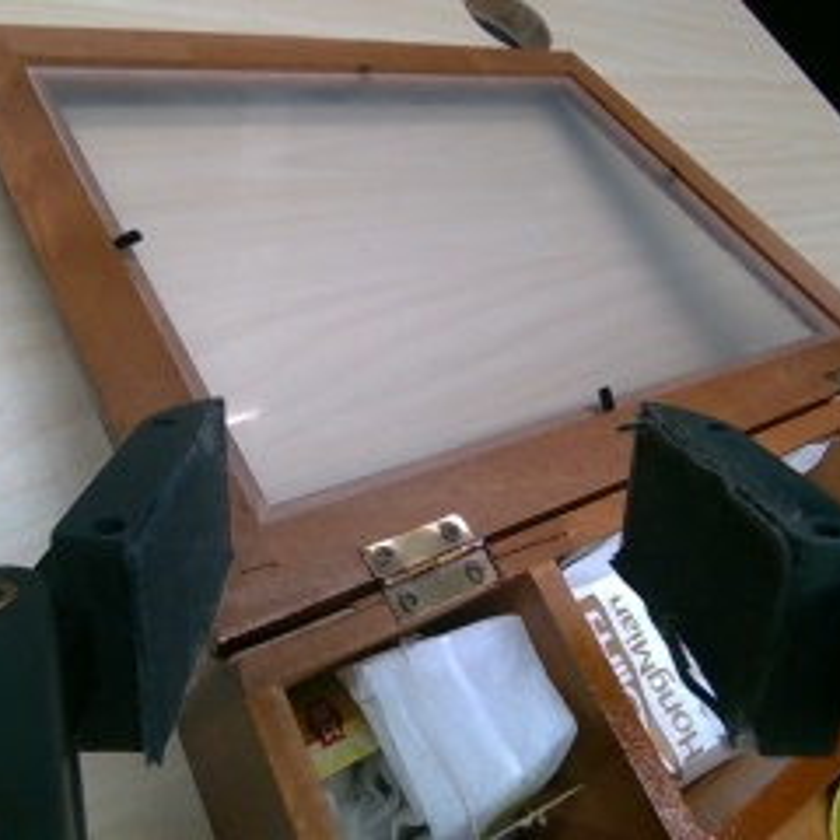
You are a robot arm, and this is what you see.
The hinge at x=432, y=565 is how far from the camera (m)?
0.142
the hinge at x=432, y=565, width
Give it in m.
0.015
